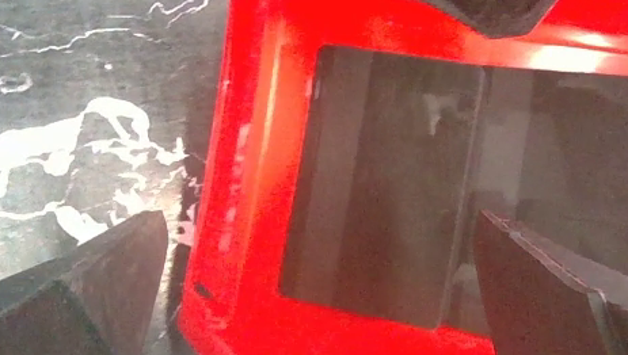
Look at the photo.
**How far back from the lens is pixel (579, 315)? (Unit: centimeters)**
8.7cm

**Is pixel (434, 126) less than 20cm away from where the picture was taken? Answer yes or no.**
Yes

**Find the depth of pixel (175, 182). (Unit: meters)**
0.202m

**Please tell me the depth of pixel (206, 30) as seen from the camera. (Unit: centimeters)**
21.1cm

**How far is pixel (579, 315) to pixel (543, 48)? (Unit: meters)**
0.094m

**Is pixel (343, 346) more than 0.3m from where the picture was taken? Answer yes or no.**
No

